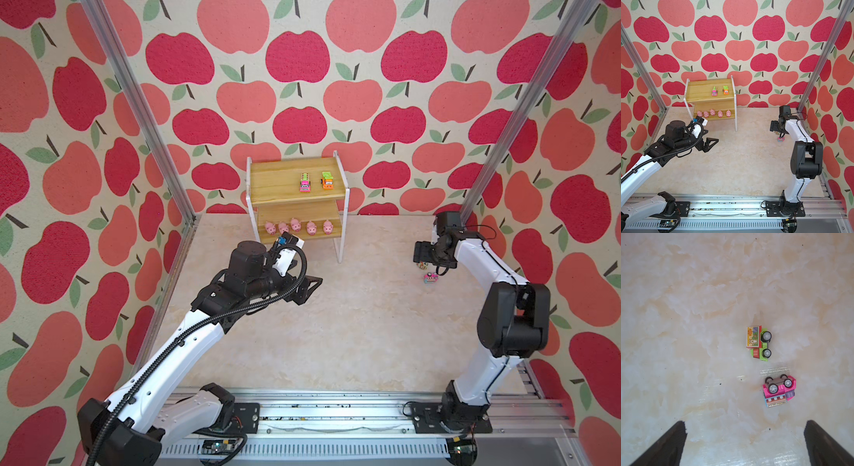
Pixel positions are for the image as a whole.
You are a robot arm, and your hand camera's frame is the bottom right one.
Measured along the approach axis, the fingertips are short of the tipped pink truck at pixel 779,391 by 84 mm.
Measured left/right from the fingertips, the tipped green truck at pixel 758,343 sits 21 mm to the right.
The side of the gripper that the tipped pink truck at pixel 779,391 is on is the right.
For the fingertips to be even with the tipped green truck at pixel 758,343, the arm must advance 117 mm.
